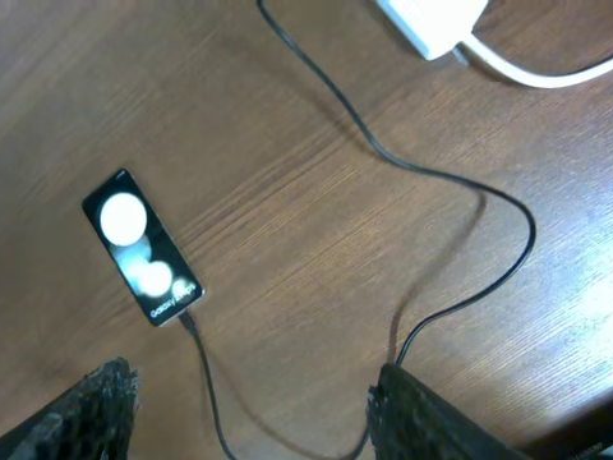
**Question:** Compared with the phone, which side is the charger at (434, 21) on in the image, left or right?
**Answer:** Right.

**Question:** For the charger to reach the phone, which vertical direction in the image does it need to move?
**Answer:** Down.

